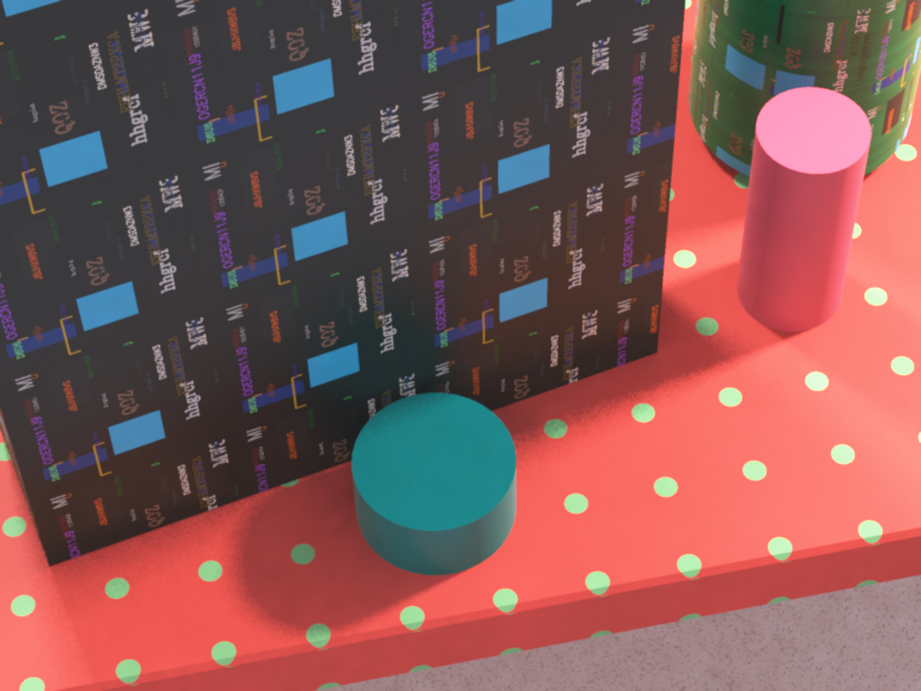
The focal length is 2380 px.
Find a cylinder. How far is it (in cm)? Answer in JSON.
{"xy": [434, 483], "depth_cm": 74.7}
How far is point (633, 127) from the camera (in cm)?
70.5
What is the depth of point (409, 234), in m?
0.703
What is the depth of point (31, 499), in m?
0.730
